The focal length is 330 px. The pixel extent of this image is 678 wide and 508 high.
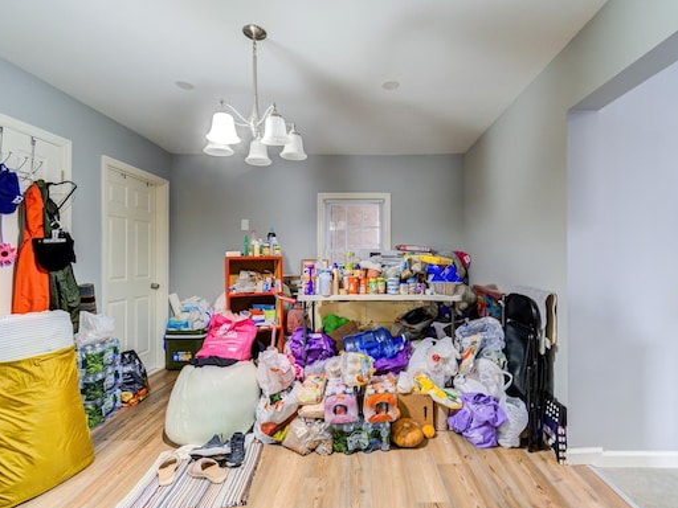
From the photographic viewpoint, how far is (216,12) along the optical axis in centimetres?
179

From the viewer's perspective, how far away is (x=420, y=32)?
1823 millimetres

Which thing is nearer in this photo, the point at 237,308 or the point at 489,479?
the point at 489,479

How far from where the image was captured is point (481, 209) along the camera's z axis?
11.0 ft

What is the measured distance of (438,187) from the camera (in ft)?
13.2

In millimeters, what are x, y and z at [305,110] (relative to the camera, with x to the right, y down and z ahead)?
(-268, -1230, 2897)

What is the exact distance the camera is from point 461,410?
2197 mm

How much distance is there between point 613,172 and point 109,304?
4075mm

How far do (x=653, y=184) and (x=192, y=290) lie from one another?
4428 millimetres

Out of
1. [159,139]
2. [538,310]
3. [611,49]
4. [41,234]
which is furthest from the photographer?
[159,139]

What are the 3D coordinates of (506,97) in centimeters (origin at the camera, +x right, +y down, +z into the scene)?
(133, -124, 250)

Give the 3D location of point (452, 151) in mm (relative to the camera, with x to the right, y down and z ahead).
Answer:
(1406, -1252, 3939)

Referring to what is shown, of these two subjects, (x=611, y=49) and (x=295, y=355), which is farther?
(x=295, y=355)

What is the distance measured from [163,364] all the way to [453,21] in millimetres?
4256

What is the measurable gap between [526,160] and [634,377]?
1570mm

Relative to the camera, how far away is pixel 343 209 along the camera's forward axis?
4170 millimetres

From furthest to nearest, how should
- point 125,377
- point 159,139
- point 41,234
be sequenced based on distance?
point 159,139 > point 125,377 > point 41,234

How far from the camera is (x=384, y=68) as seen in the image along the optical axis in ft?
7.18

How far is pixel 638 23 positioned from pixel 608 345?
1.64m

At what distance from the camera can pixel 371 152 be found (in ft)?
13.2

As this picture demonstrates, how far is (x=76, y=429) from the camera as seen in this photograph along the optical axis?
2.04 metres

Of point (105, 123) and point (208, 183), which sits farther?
point (208, 183)

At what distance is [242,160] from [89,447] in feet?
10.1
